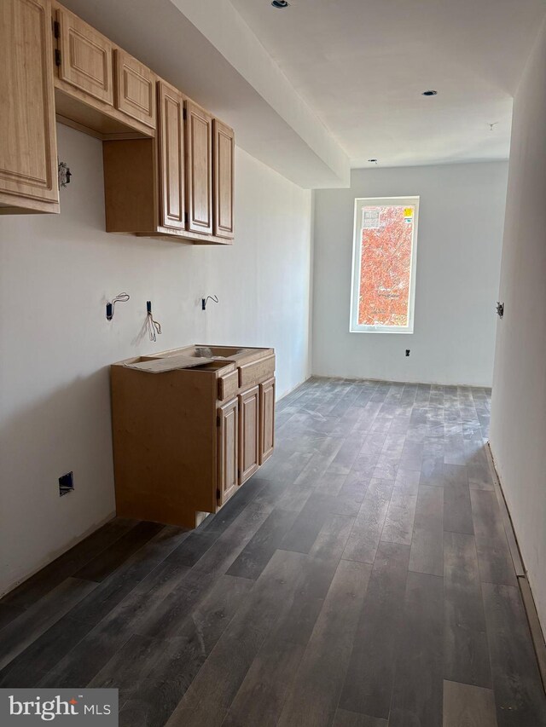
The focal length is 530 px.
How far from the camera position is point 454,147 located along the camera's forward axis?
5910 mm

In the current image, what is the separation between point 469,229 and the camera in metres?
6.81

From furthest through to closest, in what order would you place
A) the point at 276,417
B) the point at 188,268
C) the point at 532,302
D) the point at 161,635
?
the point at 276,417, the point at 188,268, the point at 532,302, the point at 161,635

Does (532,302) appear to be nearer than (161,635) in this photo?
No

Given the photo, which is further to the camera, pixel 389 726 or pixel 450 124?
pixel 450 124

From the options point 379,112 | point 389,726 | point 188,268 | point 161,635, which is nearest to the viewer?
point 389,726

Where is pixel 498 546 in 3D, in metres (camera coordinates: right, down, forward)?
(1.22, 1.00, 2.86)

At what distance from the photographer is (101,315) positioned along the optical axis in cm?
294

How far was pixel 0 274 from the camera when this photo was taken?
223 centimetres

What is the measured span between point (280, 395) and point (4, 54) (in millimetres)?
4895

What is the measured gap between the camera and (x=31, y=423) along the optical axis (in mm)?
2471

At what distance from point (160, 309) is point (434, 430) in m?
2.96

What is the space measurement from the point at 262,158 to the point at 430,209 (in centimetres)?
285

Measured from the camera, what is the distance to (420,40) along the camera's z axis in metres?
3.23

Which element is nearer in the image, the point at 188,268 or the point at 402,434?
the point at 188,268

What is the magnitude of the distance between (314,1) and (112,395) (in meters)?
2.42

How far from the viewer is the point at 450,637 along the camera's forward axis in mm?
2117

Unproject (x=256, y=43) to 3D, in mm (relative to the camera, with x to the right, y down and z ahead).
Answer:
(-101, -1949, 3199)

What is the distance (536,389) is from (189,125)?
7.79ft

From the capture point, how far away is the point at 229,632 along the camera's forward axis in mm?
2127

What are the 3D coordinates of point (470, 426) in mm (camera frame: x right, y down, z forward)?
(1964, 628, 5234)

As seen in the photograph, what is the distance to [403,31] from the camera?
3111mm

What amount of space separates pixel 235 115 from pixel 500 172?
4300mm
